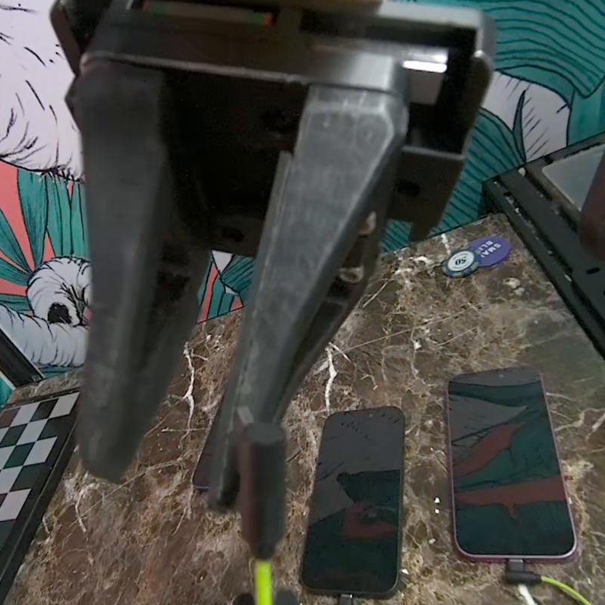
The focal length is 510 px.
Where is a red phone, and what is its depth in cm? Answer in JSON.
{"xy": [508, 487], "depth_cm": 35.2}
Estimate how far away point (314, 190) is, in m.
0.098
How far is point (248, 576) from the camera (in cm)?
39.6
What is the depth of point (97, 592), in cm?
44.4
